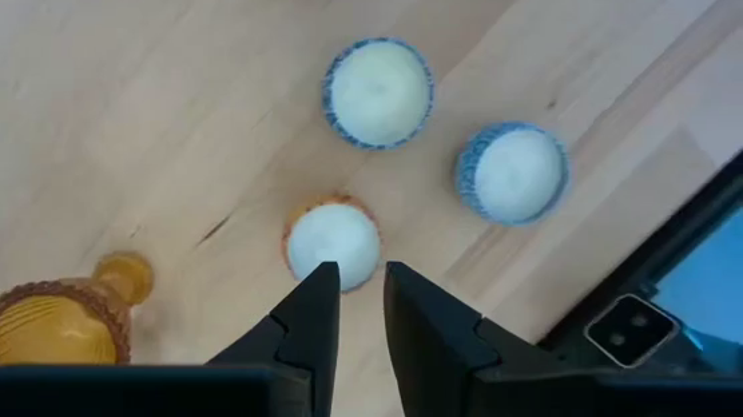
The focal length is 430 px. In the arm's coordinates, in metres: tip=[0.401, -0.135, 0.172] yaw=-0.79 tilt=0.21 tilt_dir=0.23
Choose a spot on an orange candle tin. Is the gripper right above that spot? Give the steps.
Orange candle tin: pixel (333, 239)
Spot straight below the gripper: (306, 189)
Offset right in the picture ~ 0.012 m
Offset up in the picture ~ -0.025 m
Picture right, in the arm's axes = (cos(yaw), sin(yaw)) = (cos(-0.79), sin(-0.79)) = (0.704, -0.710)
Picture up, in the arm's axes = (-sin(yaw), cos(yaw)) = (0.710, 0.704)
Move = offset right * picture right + offset up * picture up = 0.012 * (0.704, -0.710) + (-0.025) * (0.710, 0.704) = (-0.009, -0.026) m
Target = tip + move = (0.401, -0.135) + (-0.009, -0.026) = (0.392, -0.161) m
Distance to move = sqrt((-0.009)**2 + (-0.026)**2) = 0.028 m
Lined up (within 0.02 m)? 0.028 >= 0.02, so no
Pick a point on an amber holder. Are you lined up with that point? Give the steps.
Amber holder: pixel (56, 321)
Spot straight below the gripper: (306, 189)
Offset right in the picture ~ -0.121 m
Offset up in the picture ~ -0.047 m
Picture right, in the arm's axes = (cos(yaw), sin(yaw)) = (cos(-0.79), sin(-0.79)) = (0.704, -0.710)
Picture up, in the arm's axes = (-sin(yaw), cos(yaw)) = (0.710, 0.704)
Move = offset right * picture right + offset up * picture up = -0.121 * (0.704, -0.710) + (-0.047) * (0.710, 0.704) = (-0.119, 0.053) m
Target = tip + move = (0.401, -0.135) + (-0.119, 0.053) = (0.282, -0.082) m
Distance to move = sqrt((-0.119)**2 + 0.053**2) = 0.130 m
Lined up (within 0.02 m)? 0.130 >= 0.02, so no
